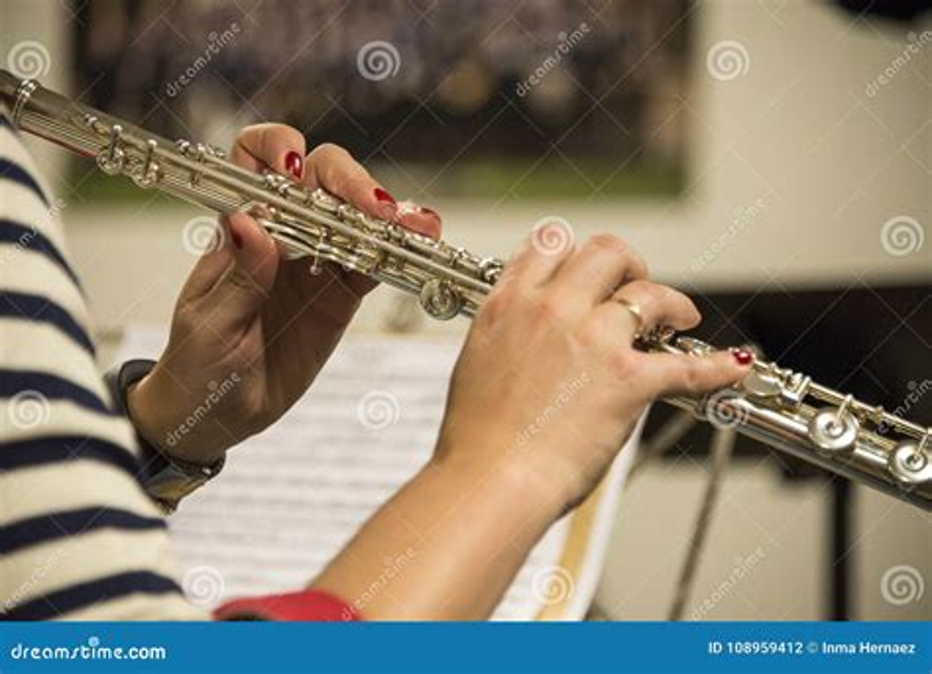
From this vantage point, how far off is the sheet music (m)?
I'd say 1.61 meters.
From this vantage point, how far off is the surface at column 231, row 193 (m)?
I'd say 1.41 meters.
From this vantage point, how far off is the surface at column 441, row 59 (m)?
I'd say 2.16 meters.
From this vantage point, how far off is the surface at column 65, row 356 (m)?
I'd say 1.07 meters.
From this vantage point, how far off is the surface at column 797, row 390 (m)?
I'd say 1.34 meters.
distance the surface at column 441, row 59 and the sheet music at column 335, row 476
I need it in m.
My estimate is 0.69 meters.
